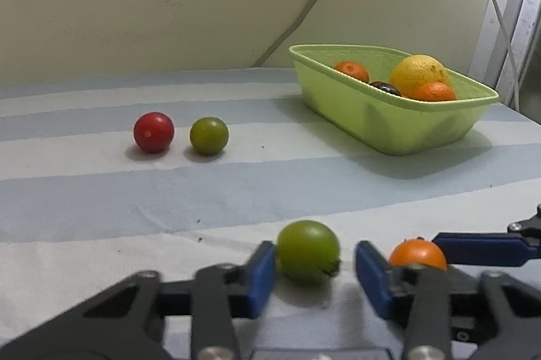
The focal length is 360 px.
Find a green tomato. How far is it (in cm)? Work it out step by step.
Pixel: (307, 247)
Endpoints: (308, 220), (308, 283)
Size in the image = 283 - 220 = 63 px
Physical size: about 3.0 cm
Distance = focal length * physical size / size in the image = 360 * 3.0 / 63 = 17.1 cm
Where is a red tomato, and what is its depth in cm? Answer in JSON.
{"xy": [153, 130], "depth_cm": 22.8}
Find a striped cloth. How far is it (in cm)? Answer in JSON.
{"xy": [47, 206], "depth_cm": 17.0}
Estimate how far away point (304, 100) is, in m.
0.36
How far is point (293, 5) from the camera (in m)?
0.46
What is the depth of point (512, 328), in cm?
6.4
